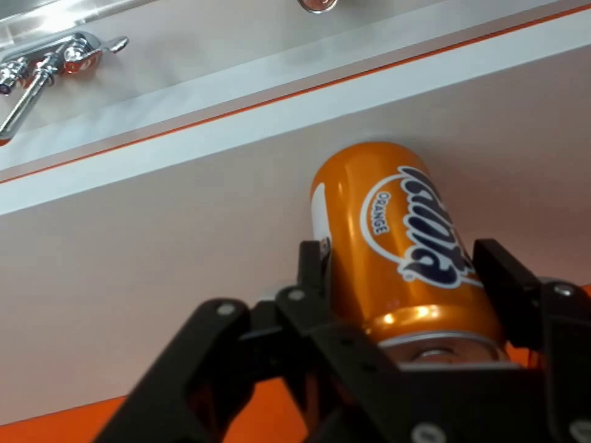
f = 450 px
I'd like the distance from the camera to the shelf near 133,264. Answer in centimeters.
25 cm
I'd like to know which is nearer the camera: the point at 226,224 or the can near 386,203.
the can near 386,203
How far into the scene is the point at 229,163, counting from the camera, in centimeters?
21 cm
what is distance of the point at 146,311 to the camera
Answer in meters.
0.28 m
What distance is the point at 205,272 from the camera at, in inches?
10 in
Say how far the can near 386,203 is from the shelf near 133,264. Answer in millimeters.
154 mm
